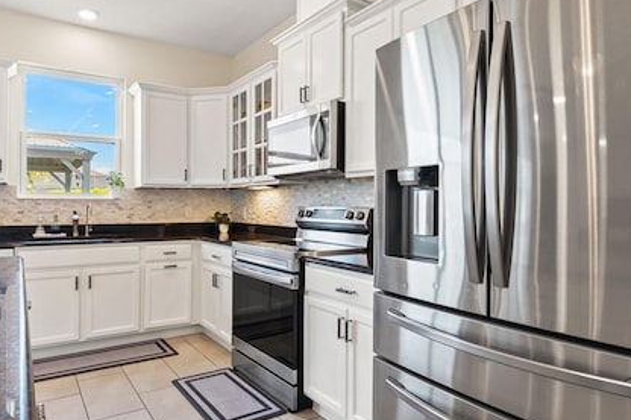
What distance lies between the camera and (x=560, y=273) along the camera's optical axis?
4.05 feet

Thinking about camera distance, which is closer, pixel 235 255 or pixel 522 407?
pixel 522 407

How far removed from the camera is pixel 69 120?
3895 millimetres

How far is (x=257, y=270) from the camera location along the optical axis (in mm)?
2892

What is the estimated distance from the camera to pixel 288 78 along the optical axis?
3201mm

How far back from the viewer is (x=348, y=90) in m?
2.72

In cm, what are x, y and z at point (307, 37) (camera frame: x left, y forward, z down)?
(7, 301, -119)

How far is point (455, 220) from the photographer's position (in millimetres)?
1474

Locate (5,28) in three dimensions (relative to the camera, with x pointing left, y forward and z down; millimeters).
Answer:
(2624, 3459, -1539)

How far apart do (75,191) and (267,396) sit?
262 centimetres

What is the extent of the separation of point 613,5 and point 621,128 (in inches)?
12.1

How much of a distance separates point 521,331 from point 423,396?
17.5 inches

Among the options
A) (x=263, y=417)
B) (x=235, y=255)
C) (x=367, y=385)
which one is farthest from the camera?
(x=235, y=255)

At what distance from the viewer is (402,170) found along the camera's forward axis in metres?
1.70

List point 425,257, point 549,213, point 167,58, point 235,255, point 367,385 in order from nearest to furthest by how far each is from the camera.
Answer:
point 549,213 < point 425,257 < point 367,385 < point 235,255 < point 167,58

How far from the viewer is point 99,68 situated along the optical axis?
13.0 ft

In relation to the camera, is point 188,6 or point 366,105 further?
point 188,6

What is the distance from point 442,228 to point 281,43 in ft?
7.50

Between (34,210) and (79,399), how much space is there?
1845 millimetres

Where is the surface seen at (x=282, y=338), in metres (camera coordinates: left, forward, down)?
(0.21, 2.66, 0.78)

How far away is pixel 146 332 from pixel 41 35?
2768 mm

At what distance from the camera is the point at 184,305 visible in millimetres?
3859

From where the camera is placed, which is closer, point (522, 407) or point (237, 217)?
point (522, 407)
